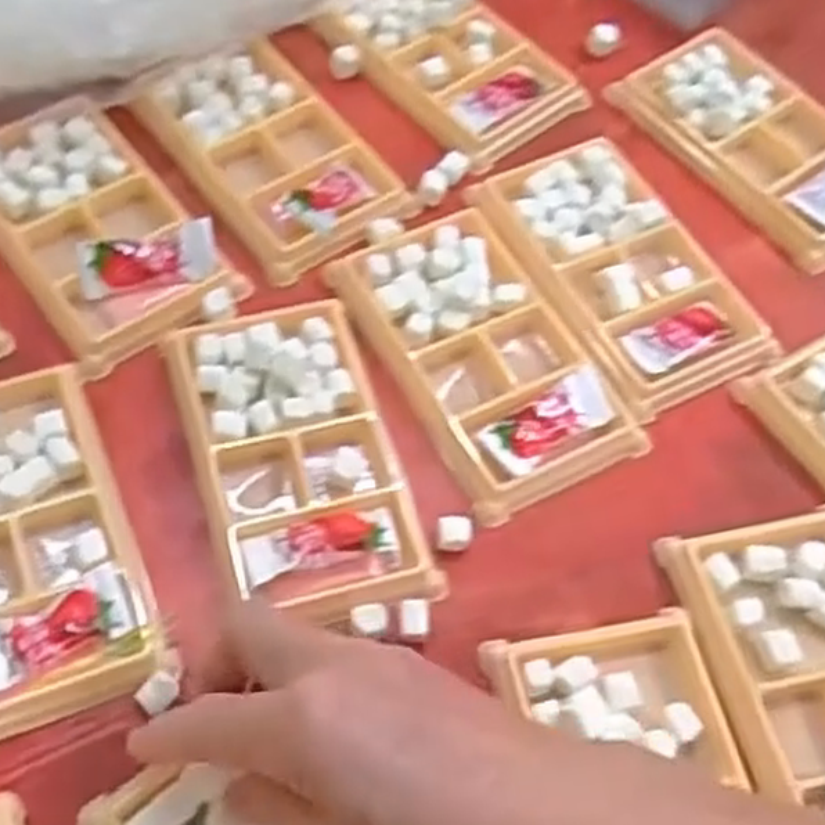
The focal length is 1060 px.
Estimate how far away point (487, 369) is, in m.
0.438
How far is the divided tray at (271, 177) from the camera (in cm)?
49.5
